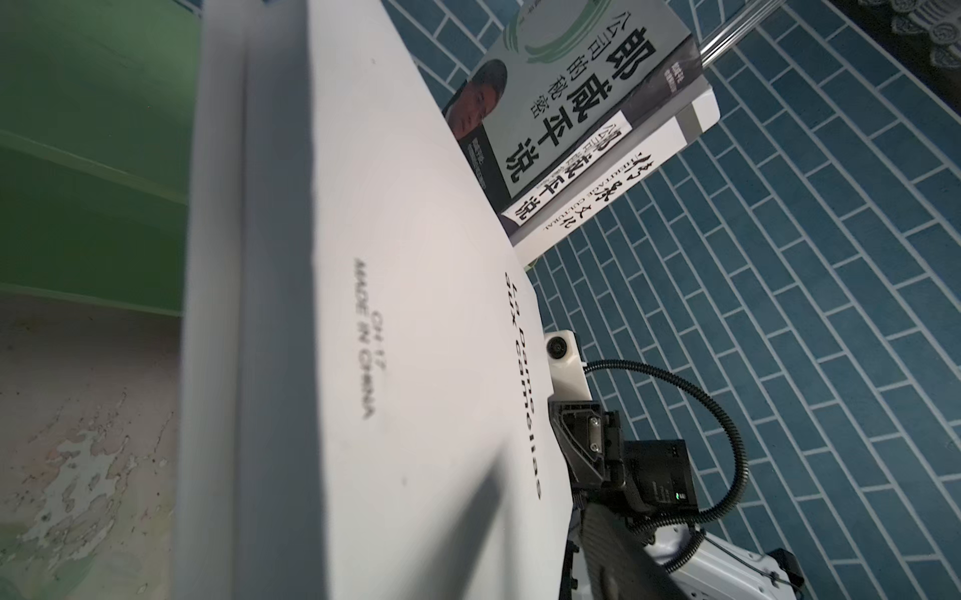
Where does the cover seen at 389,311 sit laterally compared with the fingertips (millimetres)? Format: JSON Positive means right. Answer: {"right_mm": -13}
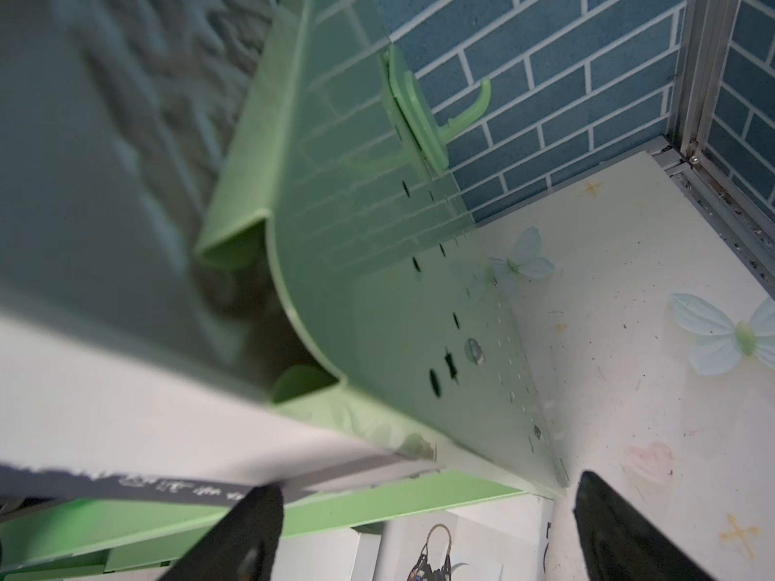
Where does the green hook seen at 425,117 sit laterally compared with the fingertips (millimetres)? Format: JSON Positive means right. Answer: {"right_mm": 3}
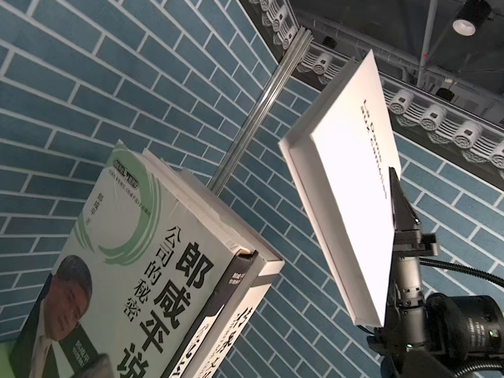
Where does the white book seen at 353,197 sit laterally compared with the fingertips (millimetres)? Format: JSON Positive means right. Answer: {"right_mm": 83}
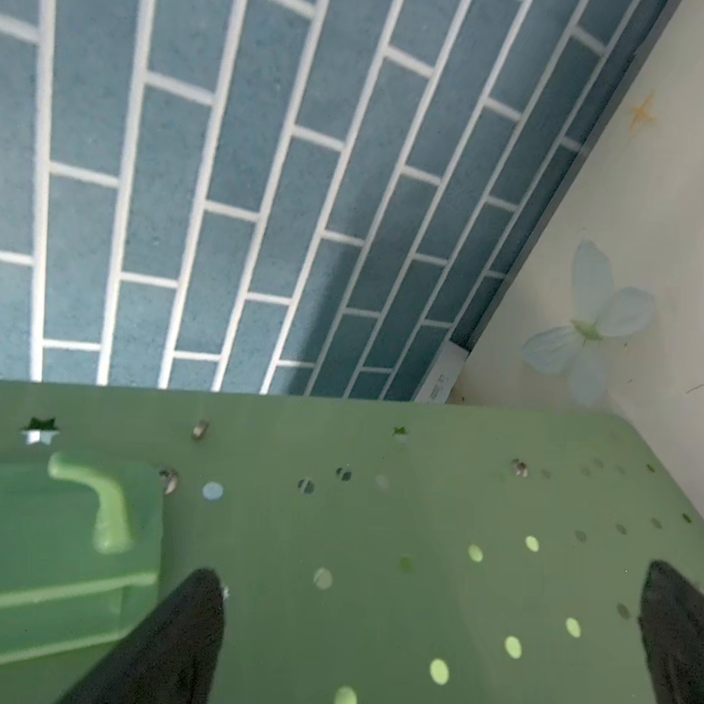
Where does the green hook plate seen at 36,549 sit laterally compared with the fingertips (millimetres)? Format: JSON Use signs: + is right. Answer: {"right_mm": -91}
